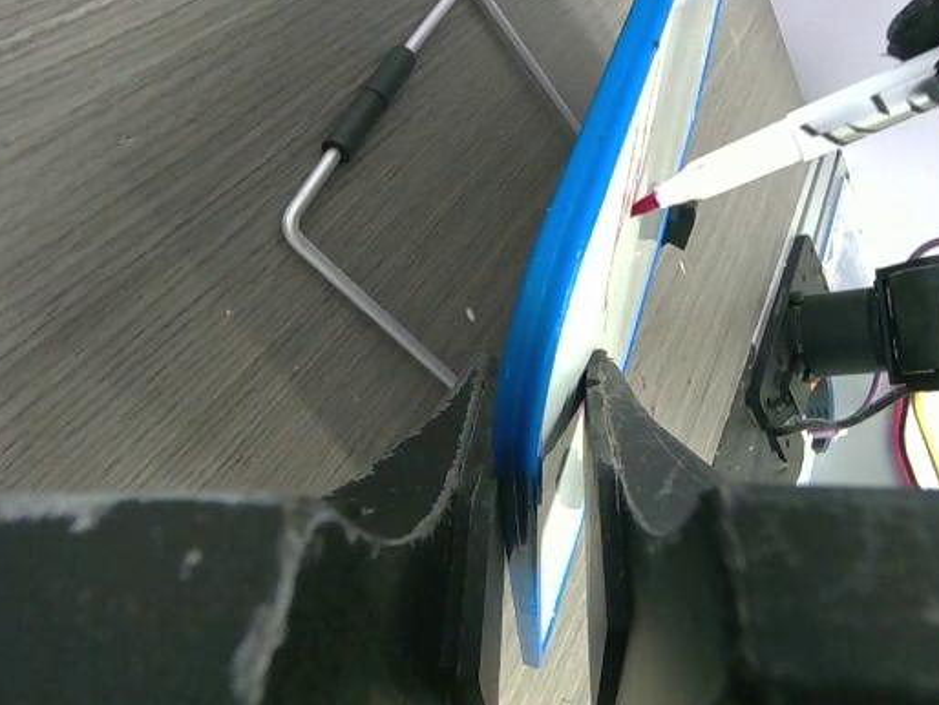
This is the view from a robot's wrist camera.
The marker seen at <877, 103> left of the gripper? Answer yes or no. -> No
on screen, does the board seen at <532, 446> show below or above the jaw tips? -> The board seen at <532, 446> appears below the jaw tips in the picture.
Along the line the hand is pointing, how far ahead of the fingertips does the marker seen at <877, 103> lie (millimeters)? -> 27 millimeters more.
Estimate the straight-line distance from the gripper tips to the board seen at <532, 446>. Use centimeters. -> Approximately 4.7 centimeters.
